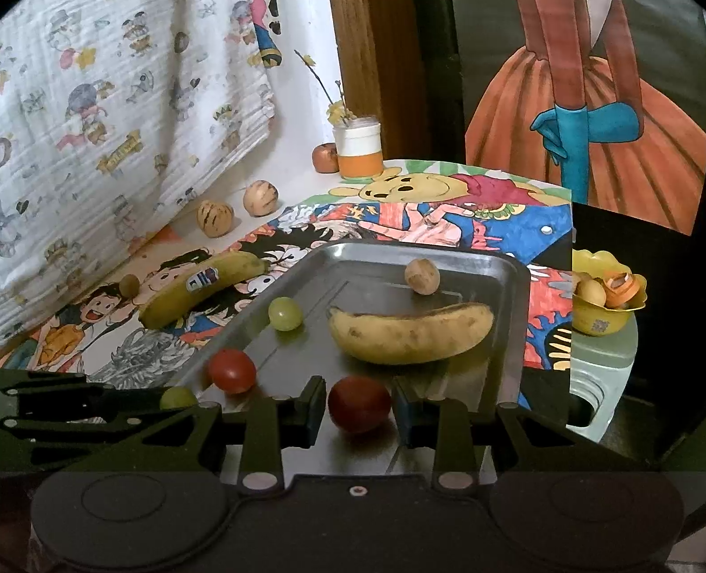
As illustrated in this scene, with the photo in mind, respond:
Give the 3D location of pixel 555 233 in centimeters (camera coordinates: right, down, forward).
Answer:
(18.8, -5.2, 26.7)

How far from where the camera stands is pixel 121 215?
0.346 metres

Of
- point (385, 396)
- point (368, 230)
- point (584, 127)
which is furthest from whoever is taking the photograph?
point (584, 127)

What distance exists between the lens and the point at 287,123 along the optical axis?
0.575 m

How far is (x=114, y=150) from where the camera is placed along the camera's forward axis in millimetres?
311

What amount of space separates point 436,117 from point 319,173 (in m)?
0.338

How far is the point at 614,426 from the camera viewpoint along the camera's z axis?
0.658 m

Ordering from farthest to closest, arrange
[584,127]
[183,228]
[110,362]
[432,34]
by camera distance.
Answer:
[432,34]
[584,127]
[183,228]
[110,362]

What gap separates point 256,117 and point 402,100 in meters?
0.316

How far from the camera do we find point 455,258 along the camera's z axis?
28.1cm

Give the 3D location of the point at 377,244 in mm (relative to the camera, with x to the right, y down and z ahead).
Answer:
(23, -40, 318)

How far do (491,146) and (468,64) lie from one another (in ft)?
0.659

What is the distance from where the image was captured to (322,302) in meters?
0.273

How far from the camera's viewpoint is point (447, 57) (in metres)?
0.609

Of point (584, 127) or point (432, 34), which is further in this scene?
point (432, 34)

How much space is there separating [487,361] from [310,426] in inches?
5.22

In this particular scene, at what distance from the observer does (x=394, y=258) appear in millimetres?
307

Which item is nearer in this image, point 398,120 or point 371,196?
point 371,196

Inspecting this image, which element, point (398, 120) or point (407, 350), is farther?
point (398, 120)

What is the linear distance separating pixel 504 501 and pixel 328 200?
1.554 ft

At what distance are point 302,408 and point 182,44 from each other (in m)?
0.516

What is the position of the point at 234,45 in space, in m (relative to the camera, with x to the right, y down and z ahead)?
(-0.186, -0.380, 0.398)

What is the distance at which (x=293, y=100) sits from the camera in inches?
22.40
